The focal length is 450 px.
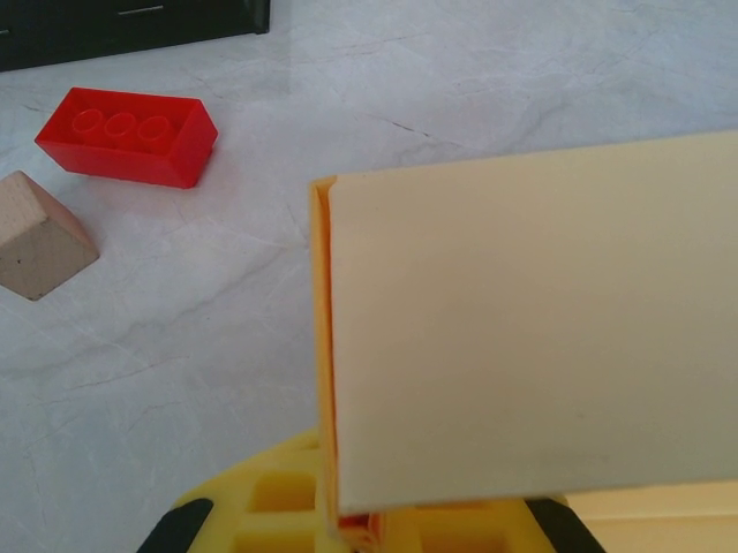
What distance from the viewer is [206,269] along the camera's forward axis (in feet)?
0.568

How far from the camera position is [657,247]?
0.048 metres

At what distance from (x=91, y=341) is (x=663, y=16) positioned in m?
0.280

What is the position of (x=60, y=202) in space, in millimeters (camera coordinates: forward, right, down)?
(197, -133, -33)

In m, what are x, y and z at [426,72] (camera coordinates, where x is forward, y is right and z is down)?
(0.207, 0.029, -0.095)

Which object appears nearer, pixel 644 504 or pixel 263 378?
pixel 644 504

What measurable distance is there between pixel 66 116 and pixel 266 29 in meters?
0.106

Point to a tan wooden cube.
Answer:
[40,236]

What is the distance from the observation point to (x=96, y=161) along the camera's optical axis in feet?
0.605

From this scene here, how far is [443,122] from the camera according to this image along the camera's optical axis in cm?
19.2

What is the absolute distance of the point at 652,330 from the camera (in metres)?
0.045

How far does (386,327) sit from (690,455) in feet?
0.099

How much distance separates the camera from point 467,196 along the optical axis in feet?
0.176

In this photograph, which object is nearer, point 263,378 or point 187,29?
point 263,378

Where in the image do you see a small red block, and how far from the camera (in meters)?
[127,137], 0.181 meters

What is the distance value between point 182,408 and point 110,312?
0.166ft

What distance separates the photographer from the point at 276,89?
0.700 feet

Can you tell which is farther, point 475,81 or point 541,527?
point 475,81

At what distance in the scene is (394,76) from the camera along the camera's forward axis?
0.208 m
